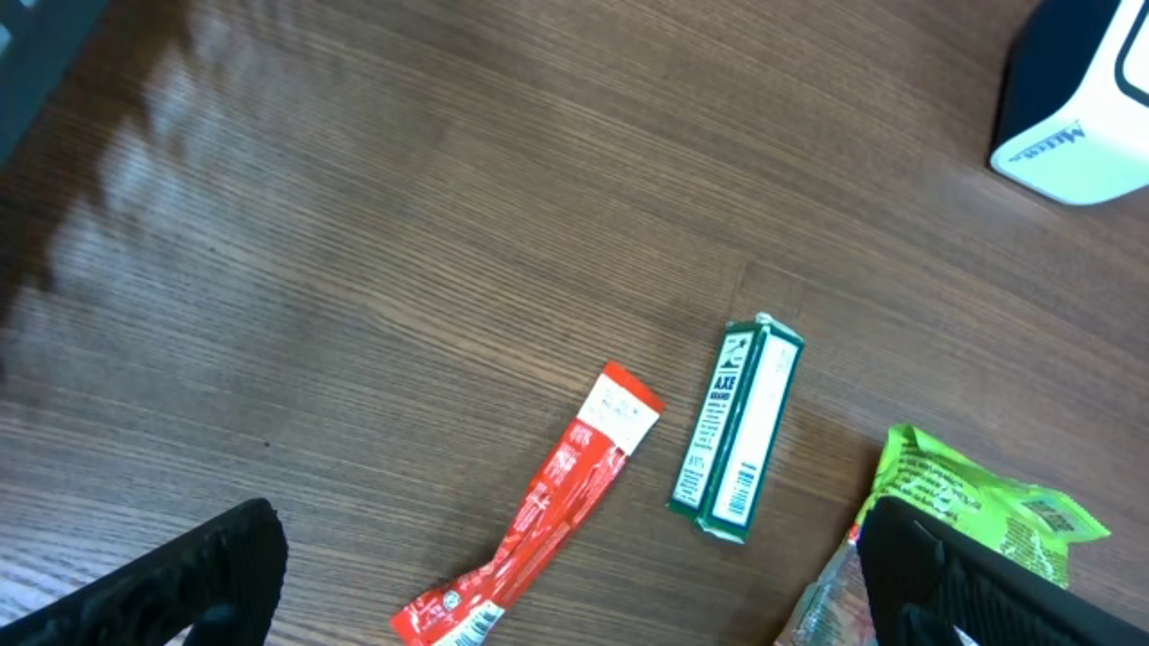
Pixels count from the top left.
### Check this for me: is the narrow green box at (744, 404) narrower than 8 cm?
yes

### For the red packet to reach the narrow green box at (744, 404), which vertical direction in the image does it need to move?
up

### Seen from the wrist camera, is moving the red packet toward the narrow green box at (744, 404) a move to the right or to the left?
right

